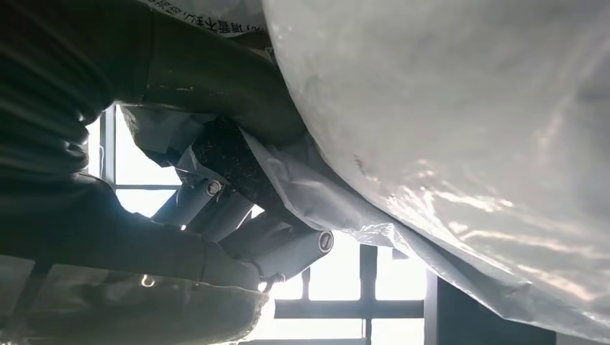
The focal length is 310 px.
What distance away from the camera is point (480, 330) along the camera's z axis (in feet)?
1.070

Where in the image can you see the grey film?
[460, 129]
